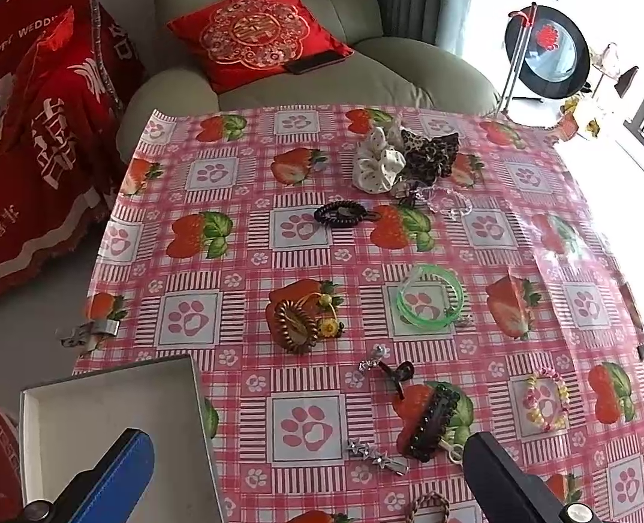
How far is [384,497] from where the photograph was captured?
0.280 metres

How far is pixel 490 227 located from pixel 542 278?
100mm

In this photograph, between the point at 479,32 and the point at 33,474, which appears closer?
the point at 33,474

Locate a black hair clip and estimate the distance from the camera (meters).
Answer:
(432, 423), 0.315 meters

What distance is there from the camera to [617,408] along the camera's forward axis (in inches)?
12.68

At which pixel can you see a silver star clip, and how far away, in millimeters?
(376, 456), 296 millimeters

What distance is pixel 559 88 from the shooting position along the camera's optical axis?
4.581 feet

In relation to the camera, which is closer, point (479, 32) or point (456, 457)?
point (456, 457)

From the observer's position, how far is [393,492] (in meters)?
0.283

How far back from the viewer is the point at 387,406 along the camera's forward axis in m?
0.333

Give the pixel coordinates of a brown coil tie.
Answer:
[297,325]

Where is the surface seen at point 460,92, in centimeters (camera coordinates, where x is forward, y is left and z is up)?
(84.5, -35.6, 45.0)

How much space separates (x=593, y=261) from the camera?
45.3 centimetres

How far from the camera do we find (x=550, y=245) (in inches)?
18.23

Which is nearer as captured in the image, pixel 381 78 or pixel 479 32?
pixel 381 78

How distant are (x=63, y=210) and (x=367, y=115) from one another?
879mm

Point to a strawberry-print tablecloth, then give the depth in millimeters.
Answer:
(483,228), 472 millimeters

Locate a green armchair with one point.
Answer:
(342, 6)

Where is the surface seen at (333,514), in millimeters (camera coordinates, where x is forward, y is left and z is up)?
(271, -12, -221)

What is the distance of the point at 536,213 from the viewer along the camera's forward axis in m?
0.501

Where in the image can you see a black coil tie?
(340, 213)

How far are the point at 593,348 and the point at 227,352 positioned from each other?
1.459ft

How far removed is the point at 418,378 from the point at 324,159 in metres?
0.345
